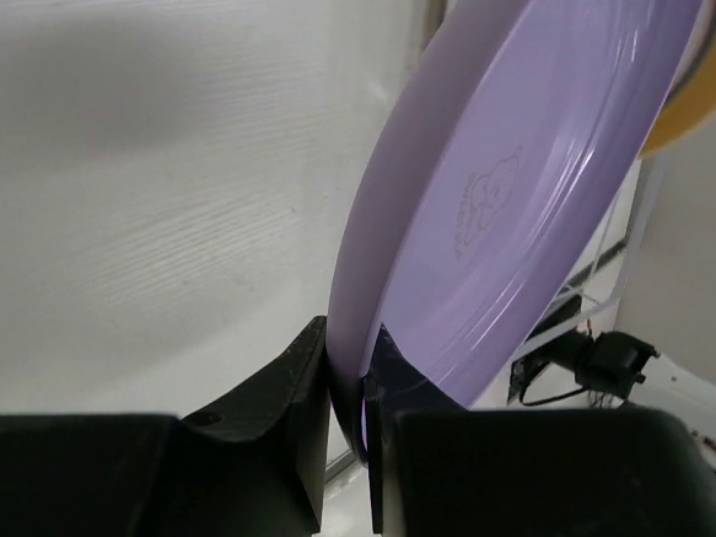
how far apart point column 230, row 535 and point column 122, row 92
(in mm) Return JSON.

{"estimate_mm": 242}

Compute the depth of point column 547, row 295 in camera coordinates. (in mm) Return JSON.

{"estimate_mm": 227}

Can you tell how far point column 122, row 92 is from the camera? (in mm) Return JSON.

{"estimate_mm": 239}

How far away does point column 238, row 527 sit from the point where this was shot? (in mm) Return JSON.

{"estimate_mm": 57}

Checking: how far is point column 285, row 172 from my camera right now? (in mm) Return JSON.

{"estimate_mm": 324}

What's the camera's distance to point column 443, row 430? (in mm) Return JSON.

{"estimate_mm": 33}

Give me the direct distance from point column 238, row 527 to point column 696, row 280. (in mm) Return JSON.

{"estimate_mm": 992}

